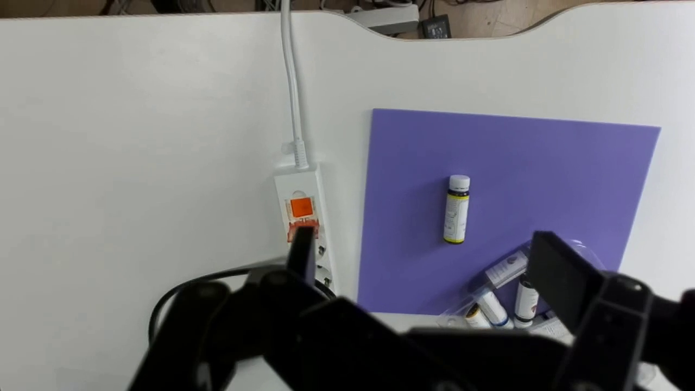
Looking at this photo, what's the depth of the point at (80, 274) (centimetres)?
Approximately 49.0 cm.
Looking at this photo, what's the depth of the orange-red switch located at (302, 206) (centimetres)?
Approximately 43.0 cm.
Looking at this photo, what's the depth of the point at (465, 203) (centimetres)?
Approximately 45.0 cm.
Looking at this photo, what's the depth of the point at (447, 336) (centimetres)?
Approximately 9.5 cm.
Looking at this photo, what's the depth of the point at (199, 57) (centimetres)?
Approximately 41.1 cm.
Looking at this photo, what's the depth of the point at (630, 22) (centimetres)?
Approximately 41.4 cm.
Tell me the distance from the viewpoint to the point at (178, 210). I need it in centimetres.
Approximately 46.5 cm.
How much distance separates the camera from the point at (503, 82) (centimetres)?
Approximately 42.9 cm.
